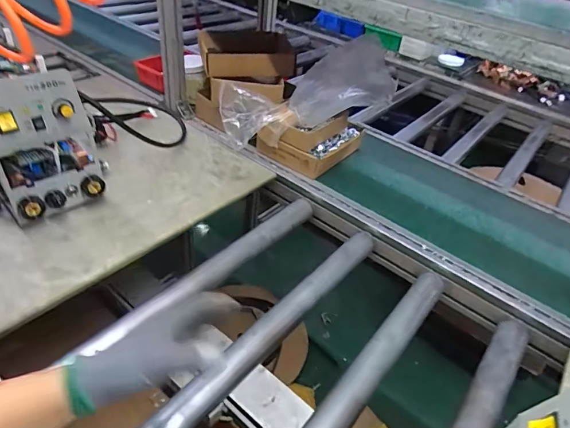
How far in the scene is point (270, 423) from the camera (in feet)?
2.314

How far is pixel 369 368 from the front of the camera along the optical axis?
576 millimetres

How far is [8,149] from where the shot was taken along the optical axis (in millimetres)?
589

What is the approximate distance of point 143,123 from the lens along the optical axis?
39.37 inches

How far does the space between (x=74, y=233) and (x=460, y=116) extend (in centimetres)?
147.5

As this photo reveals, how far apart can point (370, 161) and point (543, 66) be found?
44.8 cm

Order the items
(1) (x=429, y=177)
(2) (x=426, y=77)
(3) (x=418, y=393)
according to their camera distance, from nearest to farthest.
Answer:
(1) (x=429, y=177) → (3) (x=418, y=393) → (2) (x=426, y=77)

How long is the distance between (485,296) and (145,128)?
2.759ft

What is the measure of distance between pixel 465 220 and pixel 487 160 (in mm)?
748

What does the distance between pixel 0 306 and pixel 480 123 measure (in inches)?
53.37

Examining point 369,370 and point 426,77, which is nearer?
point 369,370

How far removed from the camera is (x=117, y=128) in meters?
0.961

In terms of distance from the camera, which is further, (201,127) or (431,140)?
(431,140)

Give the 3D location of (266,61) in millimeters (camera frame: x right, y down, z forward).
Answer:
(-45, -365, 955)

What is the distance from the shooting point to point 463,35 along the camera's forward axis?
581 mm

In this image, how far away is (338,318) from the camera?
149.5cm

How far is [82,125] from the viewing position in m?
0.646

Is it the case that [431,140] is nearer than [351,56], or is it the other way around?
[351,56]

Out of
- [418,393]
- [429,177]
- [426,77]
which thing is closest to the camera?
[429,177]

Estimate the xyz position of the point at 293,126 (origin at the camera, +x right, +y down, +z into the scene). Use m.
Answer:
(0.019, -0.196, 0.893)

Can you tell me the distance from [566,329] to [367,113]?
0.852 metres

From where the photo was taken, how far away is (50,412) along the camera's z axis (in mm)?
365

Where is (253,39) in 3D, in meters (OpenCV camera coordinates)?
(-0.087, -0.476, 1.090)
